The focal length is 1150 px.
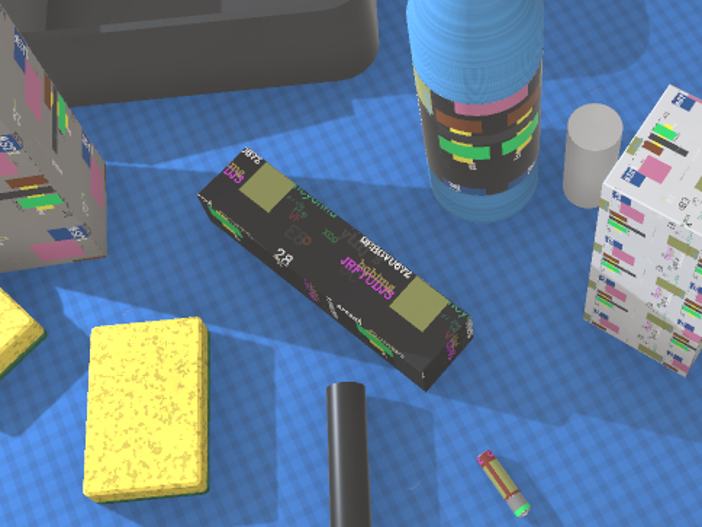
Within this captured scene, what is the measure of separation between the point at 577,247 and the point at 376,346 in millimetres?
153

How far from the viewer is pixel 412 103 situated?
82.6 centimetres

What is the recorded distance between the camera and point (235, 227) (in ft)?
2.496

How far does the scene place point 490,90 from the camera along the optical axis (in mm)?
632

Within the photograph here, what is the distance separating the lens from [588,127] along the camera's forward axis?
710 mm

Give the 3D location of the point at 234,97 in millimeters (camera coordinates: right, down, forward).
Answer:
(-85, -121, 847)

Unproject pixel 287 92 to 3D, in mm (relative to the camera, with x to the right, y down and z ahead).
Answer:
(-46, -125, 843)

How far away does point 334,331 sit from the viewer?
0.760 meters

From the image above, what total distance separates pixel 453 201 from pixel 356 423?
16.4 cm

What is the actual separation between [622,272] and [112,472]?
1.085 feet

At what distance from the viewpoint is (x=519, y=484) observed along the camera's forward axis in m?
0.702

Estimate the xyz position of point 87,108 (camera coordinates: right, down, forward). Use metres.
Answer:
(-0.192, -0.114, 0.859)

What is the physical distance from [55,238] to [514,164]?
30.5 cm

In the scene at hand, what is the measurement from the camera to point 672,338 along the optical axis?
678mm

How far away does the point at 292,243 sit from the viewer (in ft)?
2.452

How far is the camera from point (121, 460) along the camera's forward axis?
2.348 ft
